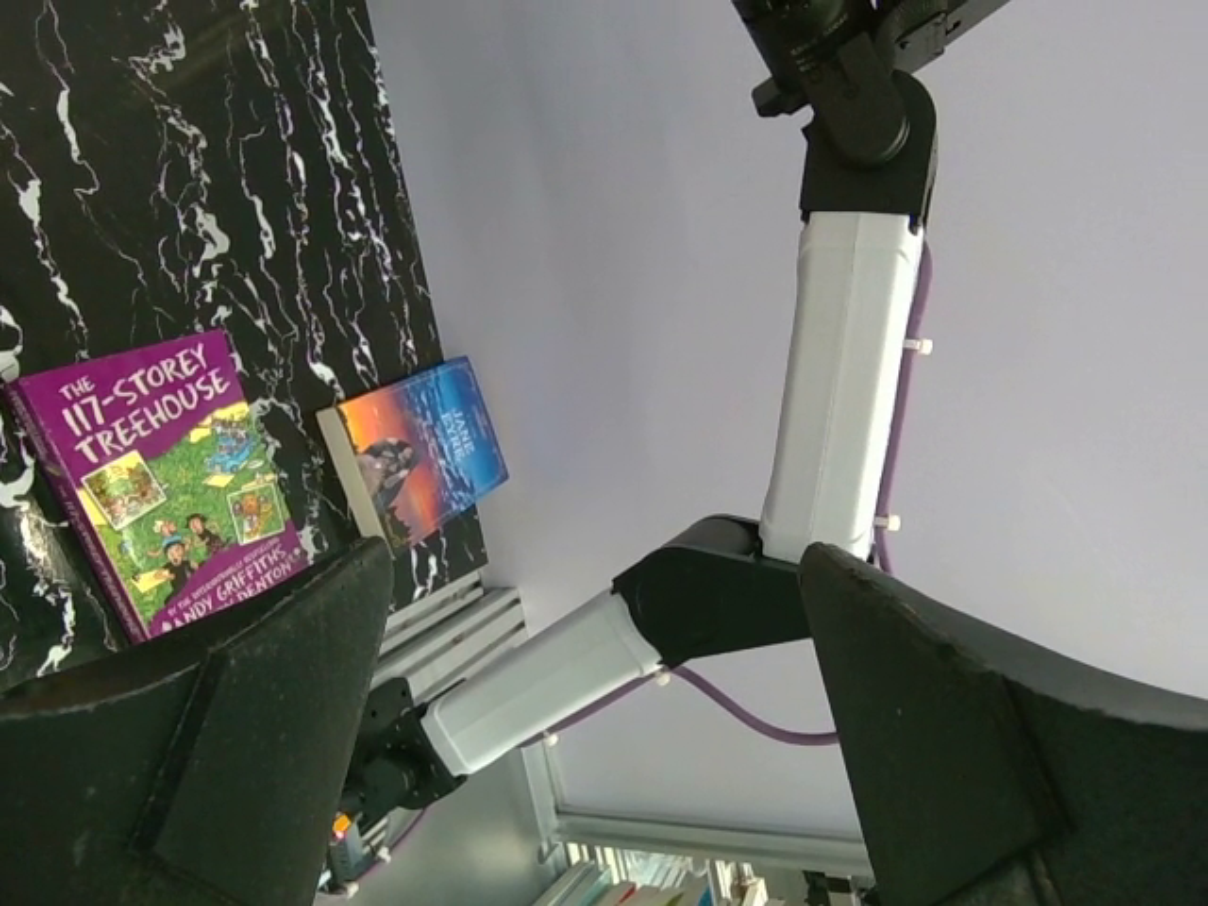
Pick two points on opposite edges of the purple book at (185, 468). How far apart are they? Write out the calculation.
Physical size ~ 13.6 cm
Endpoints: (71, 514), (265, 436)
Apparent size = sqrt((265 - 71)**2 + (514 - 436)**2) = 209 px
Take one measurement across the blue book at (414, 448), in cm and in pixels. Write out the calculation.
Physical size ~ 14.3 cm
Endpoints: (391, 385), (443, 523)
Apparent size = sqrt((443 - 391)**2 + (523 - 385)**2) = 147 px
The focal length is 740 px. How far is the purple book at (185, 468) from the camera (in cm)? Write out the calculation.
Distance = focal length * physical size / apparent size = 740 * 13.6 / 209 = 48.2 cm
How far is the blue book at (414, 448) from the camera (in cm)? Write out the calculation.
Distance = focal length * physical size / apparent size = 740 * 14.3 / 147 = 72.0 cm
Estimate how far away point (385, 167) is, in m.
0.770
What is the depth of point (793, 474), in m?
0.392
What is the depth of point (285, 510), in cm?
56.1
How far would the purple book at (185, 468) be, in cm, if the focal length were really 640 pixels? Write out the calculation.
Distance = focal length * physical size / apparent size = 640 * 13.6 / 209 = 41.6 cm
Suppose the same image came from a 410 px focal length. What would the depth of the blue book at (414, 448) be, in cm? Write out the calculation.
Distance = focal length * physical size / apparent size = 410 * 14.3 / 147 = 39.9 cm
